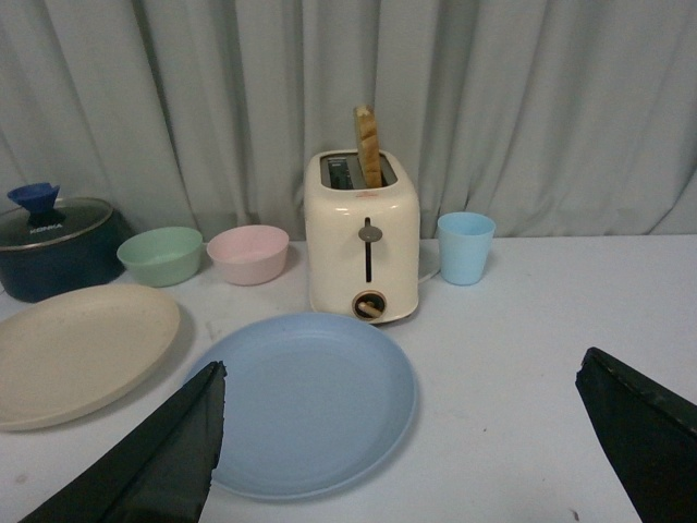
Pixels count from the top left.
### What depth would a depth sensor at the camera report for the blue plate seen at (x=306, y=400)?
42.3 cm.

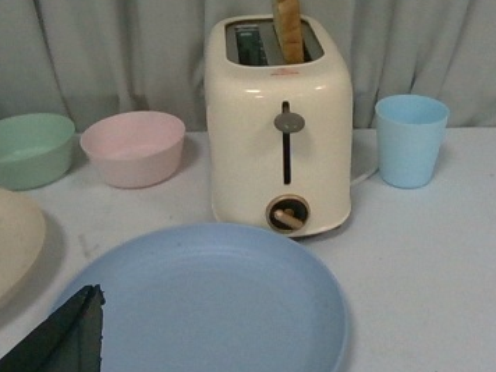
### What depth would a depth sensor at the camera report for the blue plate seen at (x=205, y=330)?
42.8 cm.

